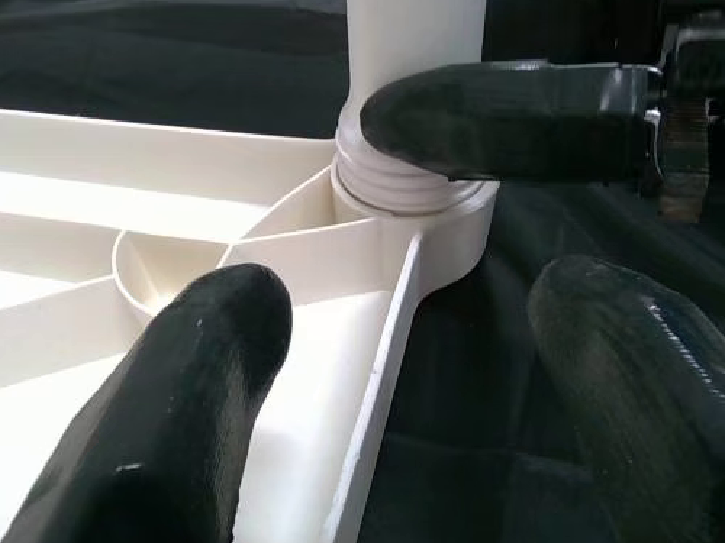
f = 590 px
What's the distance to pixel column 627, row 517 from the camera position? Roughly 2.8in.
Of pixel column 309, row 287 and pixel column 602, row 365, which lies nearer to the camera? Pixel column 602, row 365 is nearer.
distance from camera to pixel column 640, row 183? 5.1in or so.
Give me the depth of pixel column 553, row 67. I'd say 5.0in.
what is distance of pixel column 506, row 411 to the camera It's 7.2in away.
